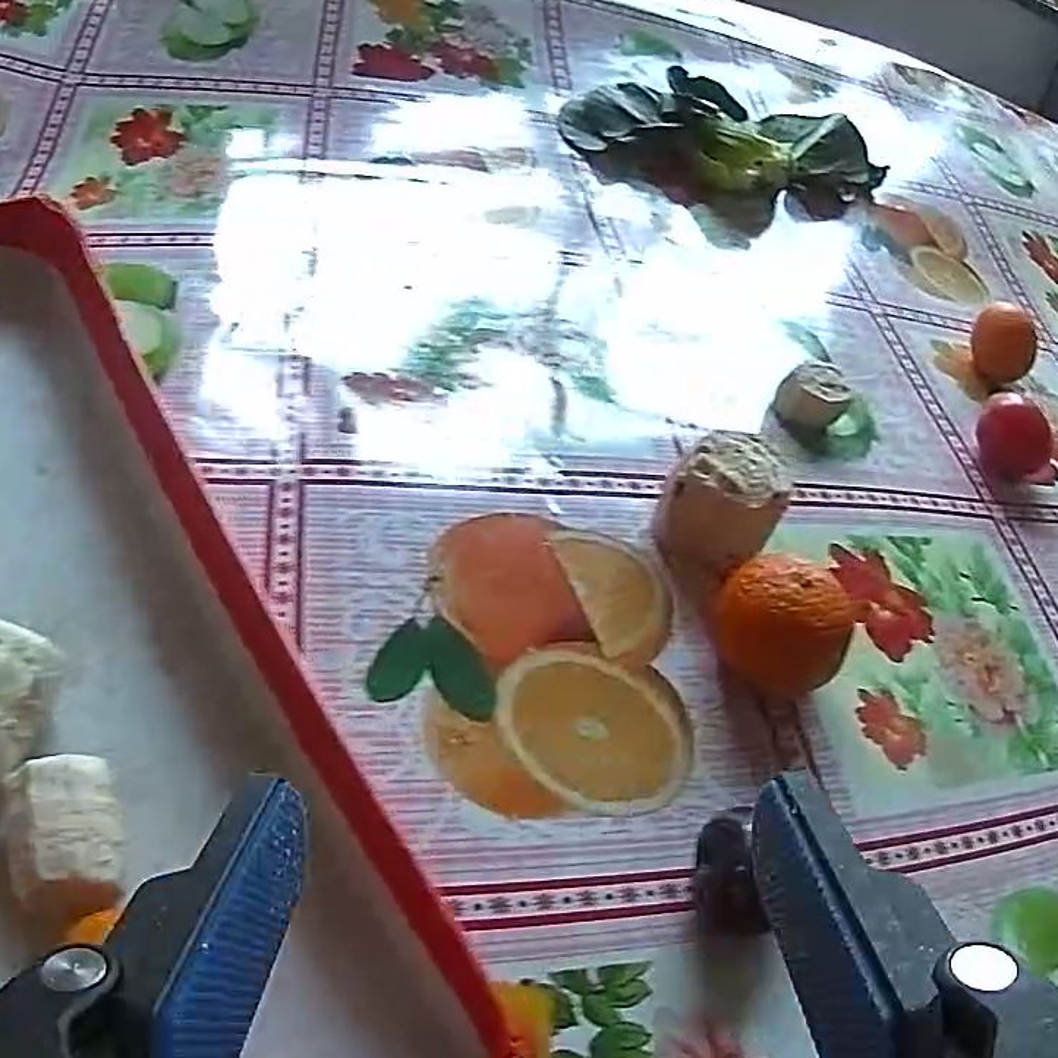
Does the small orange at [778, 616] span more than 2.2 inches in width? Nope.
Holding the camera still, in which sideways direction must the small orange at [778, 616] be moved to be centred in the image? Left.
